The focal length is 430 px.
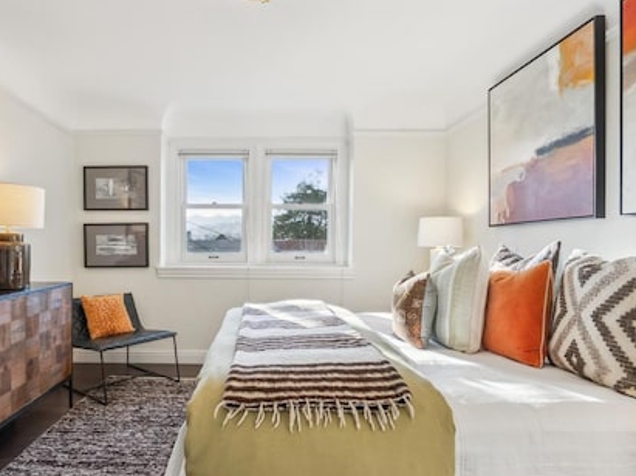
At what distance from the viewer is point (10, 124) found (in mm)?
2749

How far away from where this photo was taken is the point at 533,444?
1246 millimetres

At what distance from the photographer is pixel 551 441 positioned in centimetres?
125

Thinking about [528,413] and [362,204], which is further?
[362,204]

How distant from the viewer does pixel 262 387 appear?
4.06 ft

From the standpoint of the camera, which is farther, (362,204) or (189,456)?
(362,204)

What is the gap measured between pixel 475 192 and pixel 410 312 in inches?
71.9

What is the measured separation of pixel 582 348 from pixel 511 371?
0.76ft

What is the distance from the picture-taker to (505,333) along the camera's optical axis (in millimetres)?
1824

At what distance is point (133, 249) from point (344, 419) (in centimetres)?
318

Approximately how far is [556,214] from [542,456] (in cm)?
160

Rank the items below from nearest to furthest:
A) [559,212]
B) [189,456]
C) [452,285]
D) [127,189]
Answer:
1. [189,456]
2. [452,285]
3. [559,212]
4. [127,189]

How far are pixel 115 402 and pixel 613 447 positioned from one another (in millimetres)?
2733

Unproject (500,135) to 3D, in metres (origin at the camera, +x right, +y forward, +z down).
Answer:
(1.16, 3.03, -0.67)

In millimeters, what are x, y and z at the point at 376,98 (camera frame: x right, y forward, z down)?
(474, 3838, -1198)

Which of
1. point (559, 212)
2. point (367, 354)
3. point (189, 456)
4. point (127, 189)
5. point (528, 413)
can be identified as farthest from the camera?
point (127, 189)

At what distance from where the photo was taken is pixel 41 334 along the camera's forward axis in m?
2.32

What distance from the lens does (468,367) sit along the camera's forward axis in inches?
65.8

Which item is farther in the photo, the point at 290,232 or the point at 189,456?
the point at 290,232

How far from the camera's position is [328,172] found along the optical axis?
4.32m

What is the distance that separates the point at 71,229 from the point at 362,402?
347cm

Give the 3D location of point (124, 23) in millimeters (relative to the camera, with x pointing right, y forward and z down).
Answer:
(-1139, 2407, -1253)

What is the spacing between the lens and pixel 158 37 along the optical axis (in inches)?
103
